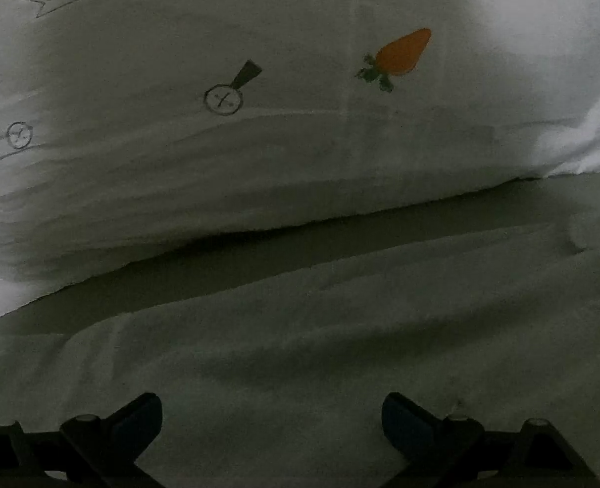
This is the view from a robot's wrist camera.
what's the real distance the point at (576, 295) to the white carrot-print pillow located at (273, 148)
(Unit: cm) Return JSON.
Answer: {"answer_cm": 25.5}
what's the real distance the point at (111, 479) to the point at (174, 10)
(Unit: cm) Return JSON.
Answer: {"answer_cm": 28.4}
what's the real distance the point at (161, 204) to the point at (475, 305)
(Unit: cm) Return JSON.
Answer: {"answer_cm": 26.3}
what's the real distance the point at (528, 238) to the point at (254, 52)
(Unit: cm) Return JSON.
Answer: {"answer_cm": 25.3}
What's the range from the camera to the white carrot-print pillow located at (273, 148) in cm? Return JSON.
Answer: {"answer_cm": 29.7}
Report the depth value at the point at (161, 204). (Unit: cm) Return JSON.
Answer: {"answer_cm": 31.3}
What's the camera's distance to the point at (528, 238) in cm? Return JSON.
Answer: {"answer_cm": 25.7}
